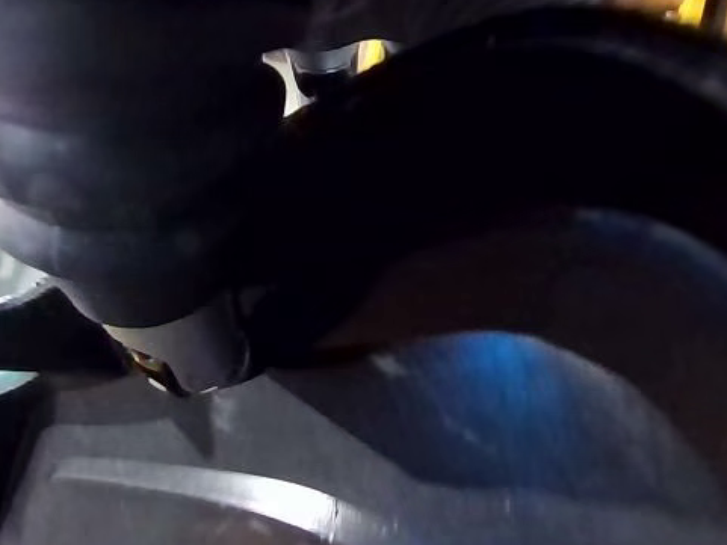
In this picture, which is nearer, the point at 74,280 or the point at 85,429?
the point at 74,280

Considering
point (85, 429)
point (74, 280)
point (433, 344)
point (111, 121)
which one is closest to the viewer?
point (111, 121)

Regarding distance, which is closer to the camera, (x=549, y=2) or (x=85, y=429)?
(x=549, y=2)

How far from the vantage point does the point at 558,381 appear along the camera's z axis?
0.352 ft

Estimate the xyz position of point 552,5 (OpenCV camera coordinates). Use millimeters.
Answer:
(30, -43, 76)

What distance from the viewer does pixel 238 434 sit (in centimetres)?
12.6

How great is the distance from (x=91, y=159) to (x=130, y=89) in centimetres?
1.2

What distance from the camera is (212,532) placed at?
119 mm

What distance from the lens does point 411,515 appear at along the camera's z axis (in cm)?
12.0

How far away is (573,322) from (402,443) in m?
0.050

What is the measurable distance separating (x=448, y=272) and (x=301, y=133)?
49 mm

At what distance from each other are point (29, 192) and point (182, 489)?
0.317ft

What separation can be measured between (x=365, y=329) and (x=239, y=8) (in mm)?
82

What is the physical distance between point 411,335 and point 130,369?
0.089 meters

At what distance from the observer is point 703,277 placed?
0.323 feet

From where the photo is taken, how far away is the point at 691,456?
9.3 centimetres

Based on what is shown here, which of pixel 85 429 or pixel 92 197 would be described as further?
pixel 85 429

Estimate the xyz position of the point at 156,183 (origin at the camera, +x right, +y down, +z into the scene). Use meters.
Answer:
(-0.032, -0.014, 0.069)

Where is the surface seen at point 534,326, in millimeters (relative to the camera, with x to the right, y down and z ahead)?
(41, 13, 111)

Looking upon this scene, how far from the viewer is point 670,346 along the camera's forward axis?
0.099 m

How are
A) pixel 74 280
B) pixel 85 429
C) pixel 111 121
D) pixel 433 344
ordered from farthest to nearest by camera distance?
1. pixel 85 429
2. pixel 433 344
3. pixel 74 280
4. pixel 111 121

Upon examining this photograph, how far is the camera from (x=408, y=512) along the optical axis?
0.393 ft

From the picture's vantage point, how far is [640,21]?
0.271ft
